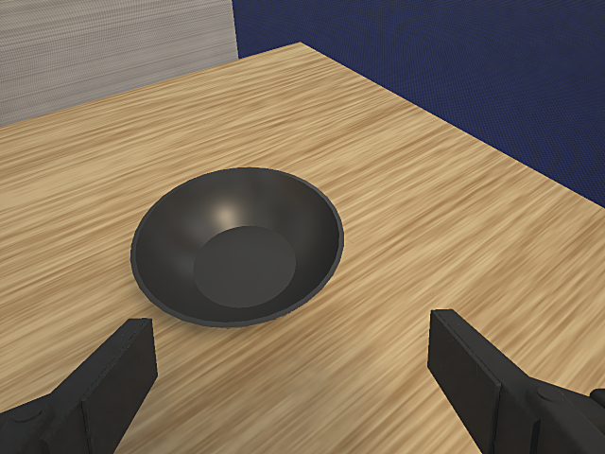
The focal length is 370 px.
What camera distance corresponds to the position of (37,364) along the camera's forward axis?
8.26 inches

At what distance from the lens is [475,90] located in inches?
73.95

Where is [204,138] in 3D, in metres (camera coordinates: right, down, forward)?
(-0.095, -0.085, 0.362)

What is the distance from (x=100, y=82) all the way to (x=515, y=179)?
61.0 centimetres

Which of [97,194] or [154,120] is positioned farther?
[154,120]

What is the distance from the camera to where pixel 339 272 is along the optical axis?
0.835 ft

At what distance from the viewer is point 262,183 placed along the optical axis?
276 mm

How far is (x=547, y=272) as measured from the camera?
25.6 cm

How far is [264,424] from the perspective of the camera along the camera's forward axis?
190 mm

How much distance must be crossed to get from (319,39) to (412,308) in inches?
94.54

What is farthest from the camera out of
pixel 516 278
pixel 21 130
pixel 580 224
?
pixel 21 130

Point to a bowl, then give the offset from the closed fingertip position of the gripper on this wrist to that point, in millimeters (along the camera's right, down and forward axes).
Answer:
[236,247], offset (-43, -24, 139)

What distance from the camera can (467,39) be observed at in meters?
2.327

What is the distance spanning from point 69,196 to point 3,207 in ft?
0.158

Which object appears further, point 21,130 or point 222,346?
point 21,130

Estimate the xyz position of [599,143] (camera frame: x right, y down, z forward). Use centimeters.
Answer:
(124.8, -35.1, 157.1)

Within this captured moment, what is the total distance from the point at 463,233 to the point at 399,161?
3.67 inches

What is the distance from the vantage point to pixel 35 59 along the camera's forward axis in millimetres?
533
